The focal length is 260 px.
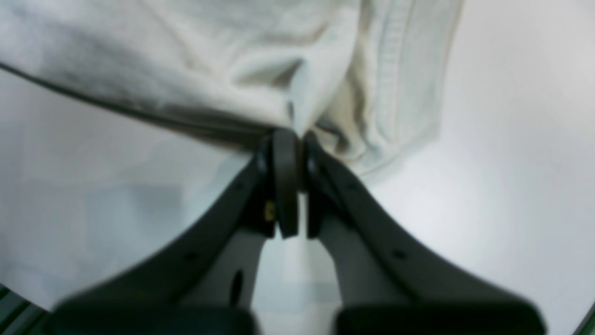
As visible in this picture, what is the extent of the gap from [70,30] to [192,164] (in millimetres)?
72

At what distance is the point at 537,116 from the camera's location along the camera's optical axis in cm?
12.2

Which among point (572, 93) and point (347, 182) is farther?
point (572, 93)

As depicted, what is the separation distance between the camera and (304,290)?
0.489 ft

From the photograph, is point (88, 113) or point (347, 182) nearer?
point (347, 182)

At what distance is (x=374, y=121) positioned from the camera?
11.5 cm

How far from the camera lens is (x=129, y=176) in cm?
12.9

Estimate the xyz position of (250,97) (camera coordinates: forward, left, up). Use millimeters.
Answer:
(113, 21, 31)

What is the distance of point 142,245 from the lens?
140mm

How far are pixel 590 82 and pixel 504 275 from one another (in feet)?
0.354

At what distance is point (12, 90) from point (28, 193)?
0.052m

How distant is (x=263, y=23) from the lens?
104 mm

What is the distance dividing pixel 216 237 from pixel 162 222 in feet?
0.297

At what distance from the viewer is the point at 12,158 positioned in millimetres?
126

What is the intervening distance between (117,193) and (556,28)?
0.224 metres

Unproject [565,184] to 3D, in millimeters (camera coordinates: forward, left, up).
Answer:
(131, -140, -9)

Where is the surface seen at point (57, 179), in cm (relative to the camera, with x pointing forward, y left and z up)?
(12.9, 12.4, -0.6)

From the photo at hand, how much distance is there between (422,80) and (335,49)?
1.63 inches

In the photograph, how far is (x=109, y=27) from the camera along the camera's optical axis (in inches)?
4.00

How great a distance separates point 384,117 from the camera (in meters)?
0.115
